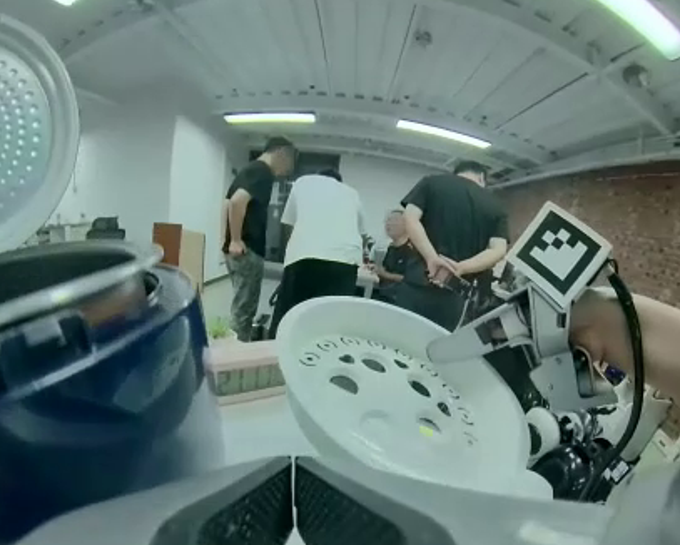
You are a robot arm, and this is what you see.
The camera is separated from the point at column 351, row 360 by 0.23 m.
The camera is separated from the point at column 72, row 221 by 2.43 m.
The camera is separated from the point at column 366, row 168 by 4.54 m.
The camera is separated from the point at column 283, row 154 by 1.60 m.
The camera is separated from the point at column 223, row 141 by 3.61 m.
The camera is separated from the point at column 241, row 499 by 0.05 m.
